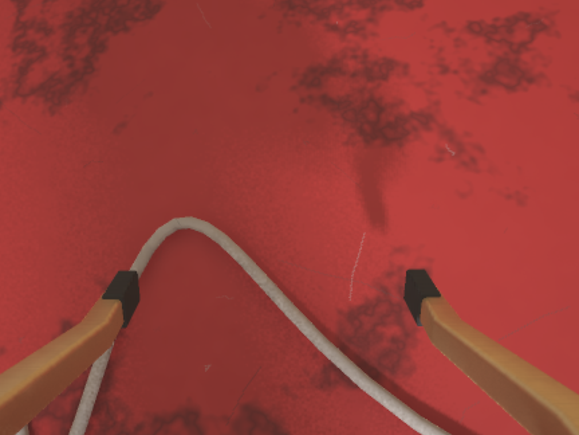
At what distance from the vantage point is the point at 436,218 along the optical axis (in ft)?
0.682

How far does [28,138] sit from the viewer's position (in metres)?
0.249

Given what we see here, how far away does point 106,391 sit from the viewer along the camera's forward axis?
0.194 metres

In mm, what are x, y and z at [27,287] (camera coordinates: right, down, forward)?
(-117, 31, 215)

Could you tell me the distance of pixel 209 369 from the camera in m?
0.193

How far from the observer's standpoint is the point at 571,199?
205 mm

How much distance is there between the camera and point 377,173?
0.219 metres

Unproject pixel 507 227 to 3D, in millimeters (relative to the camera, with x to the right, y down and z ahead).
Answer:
(90, 4, 203)

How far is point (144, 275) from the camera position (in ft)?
0.694

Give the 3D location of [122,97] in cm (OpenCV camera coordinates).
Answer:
(-8.8, -6.3, 25.3)

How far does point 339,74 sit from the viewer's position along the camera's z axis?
0.244 m

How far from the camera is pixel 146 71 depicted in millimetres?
258
